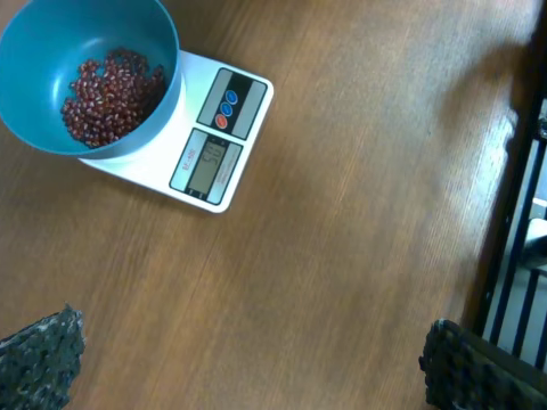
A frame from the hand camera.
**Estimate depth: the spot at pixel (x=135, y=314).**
36.2 centimeters.

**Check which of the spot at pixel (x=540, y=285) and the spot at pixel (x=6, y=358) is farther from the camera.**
The spot at pixel (x=540, y=285).

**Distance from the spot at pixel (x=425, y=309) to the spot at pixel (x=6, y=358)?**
35.5 centimeters.

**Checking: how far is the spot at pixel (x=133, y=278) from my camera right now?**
36.9 centimeters.

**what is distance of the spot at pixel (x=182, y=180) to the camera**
36.9 centimeters.

